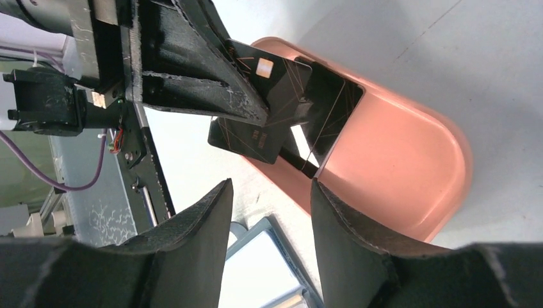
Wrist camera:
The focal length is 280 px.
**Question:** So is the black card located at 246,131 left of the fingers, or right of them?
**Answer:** Left, that's it.

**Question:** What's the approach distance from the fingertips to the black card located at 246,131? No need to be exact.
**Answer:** Roughly 6 cm.

